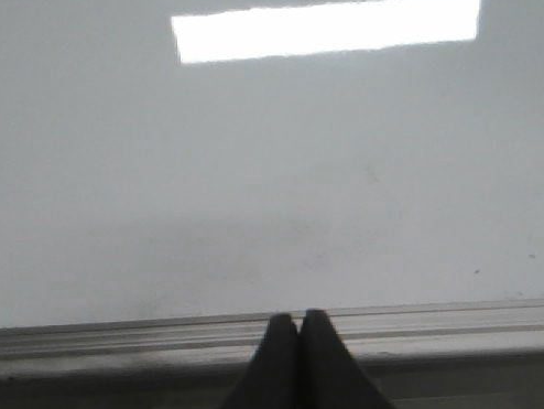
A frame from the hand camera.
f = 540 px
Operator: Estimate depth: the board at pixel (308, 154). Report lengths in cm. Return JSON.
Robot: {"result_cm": 22.0}
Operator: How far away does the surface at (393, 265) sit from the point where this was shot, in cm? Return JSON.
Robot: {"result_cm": 21.0}
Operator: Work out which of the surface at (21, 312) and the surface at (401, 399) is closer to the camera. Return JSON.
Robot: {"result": "surface at (21, 312)"}
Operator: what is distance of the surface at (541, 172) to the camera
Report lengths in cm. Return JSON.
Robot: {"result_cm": 21.4}
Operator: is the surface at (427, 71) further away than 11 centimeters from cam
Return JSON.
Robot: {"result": true}
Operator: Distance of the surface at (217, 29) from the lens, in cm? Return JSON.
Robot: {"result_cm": 23.0}
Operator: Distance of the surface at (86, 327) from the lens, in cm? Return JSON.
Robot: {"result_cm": 20.8}
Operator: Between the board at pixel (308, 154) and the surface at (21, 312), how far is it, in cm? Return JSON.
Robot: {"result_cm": 12.7}
